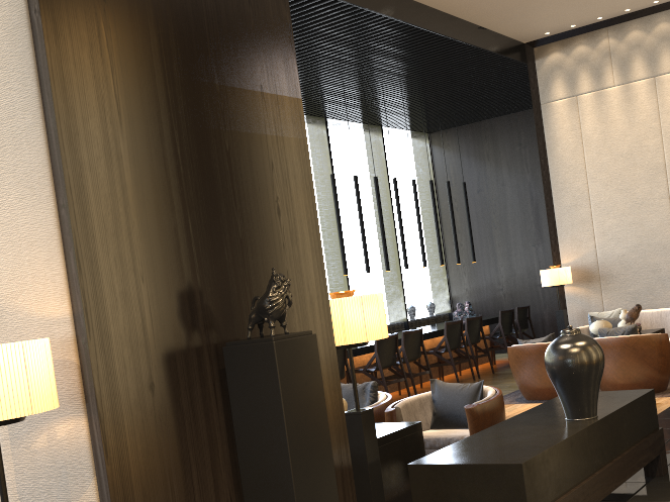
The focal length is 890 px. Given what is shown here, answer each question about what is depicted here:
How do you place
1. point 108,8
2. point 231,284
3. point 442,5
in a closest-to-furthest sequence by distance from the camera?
point 108,8 → point 231,284 → point 442,5

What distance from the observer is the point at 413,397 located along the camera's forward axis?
604 cm

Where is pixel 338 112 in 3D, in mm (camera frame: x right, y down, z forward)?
(51, -1973, 13015)

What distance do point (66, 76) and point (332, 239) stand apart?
10249 millimetres

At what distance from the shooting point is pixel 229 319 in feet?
10.8

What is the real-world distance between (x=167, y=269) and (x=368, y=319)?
1.14 m

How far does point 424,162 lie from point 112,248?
12952 mm

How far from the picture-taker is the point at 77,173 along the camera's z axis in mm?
2850

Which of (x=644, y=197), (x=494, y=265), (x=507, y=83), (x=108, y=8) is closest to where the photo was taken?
(x=108, y=8)

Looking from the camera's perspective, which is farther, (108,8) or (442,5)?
(442,5)

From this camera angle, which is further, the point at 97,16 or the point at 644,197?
the point at 644,197

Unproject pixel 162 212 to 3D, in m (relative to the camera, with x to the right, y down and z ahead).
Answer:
(-0.59, -0.13, 3.11)

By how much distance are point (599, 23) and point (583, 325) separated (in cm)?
367

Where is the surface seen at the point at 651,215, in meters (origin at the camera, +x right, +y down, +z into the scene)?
(3.76, -0.42, 10.52)

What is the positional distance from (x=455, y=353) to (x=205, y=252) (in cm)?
884

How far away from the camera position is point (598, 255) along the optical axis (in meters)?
10.9

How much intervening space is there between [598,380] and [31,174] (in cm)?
296

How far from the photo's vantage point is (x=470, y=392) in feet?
19.1

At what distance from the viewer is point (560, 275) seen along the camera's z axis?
10777mm

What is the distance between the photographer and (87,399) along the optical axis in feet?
9.31

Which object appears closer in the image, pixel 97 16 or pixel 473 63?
pixel 97 16

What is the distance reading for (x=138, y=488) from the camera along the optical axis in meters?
2.85

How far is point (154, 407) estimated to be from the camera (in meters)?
2.95
